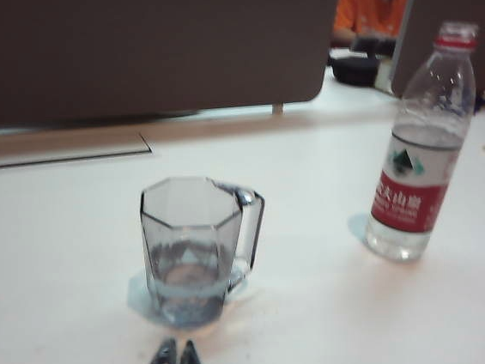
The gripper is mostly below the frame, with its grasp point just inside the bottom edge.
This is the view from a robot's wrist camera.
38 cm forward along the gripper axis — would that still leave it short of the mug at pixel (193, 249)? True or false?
False
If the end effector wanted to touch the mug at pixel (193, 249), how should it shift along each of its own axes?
0.9 cm left; 8.6 cm down; 16.0 cm forward
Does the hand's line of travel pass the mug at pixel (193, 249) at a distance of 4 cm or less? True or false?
False
